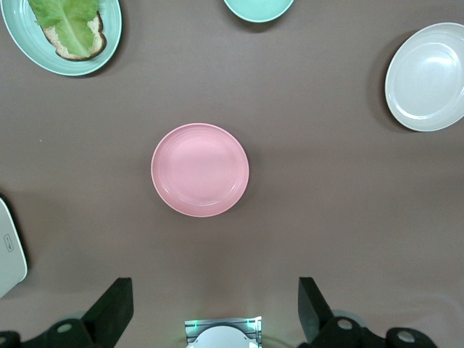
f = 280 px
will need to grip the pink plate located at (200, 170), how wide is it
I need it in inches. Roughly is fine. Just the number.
8
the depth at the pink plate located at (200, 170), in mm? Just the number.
593
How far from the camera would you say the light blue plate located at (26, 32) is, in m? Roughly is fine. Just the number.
0.50
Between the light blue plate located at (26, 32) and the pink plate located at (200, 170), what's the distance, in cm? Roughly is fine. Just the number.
40
